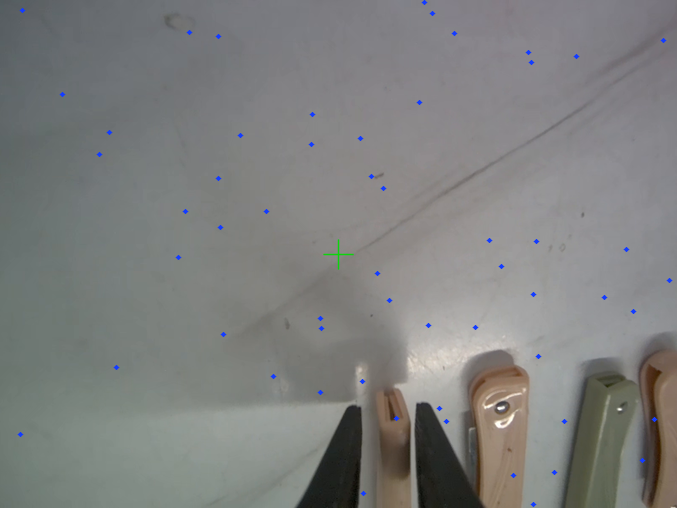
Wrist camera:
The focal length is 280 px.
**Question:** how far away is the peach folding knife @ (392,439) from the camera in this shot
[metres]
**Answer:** 0.078

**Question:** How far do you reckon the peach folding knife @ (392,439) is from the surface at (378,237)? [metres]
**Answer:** 0.054

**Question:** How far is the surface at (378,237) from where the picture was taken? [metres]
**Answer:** 0.087

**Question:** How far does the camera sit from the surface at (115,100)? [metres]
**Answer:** 0.076

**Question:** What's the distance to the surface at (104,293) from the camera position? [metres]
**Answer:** 0.088

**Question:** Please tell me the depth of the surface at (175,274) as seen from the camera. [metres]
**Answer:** 0.088

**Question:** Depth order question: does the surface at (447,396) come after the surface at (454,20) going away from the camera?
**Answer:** Yes.

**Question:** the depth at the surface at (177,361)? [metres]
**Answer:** 0.095

